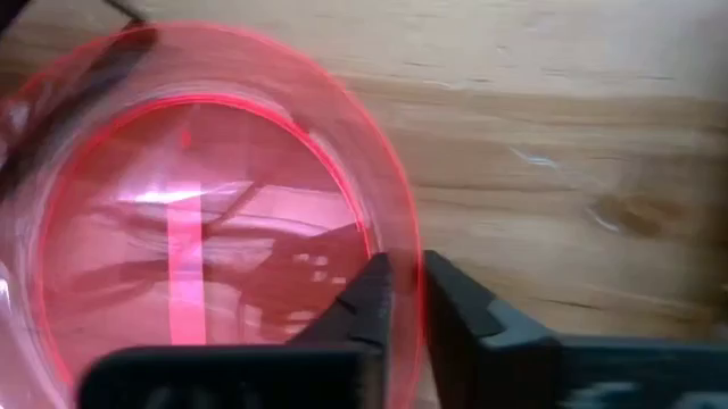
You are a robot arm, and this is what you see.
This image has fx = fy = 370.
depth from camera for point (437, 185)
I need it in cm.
11.2 centimetres.

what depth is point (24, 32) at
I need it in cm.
It's 13.3 centimetres away.

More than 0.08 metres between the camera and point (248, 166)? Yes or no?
yes

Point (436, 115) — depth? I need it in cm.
Roughly 11.2 centimetres from the viewpoint.

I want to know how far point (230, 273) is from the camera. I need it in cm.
Approximately 12.3 centimetres.

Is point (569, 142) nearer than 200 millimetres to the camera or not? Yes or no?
yes

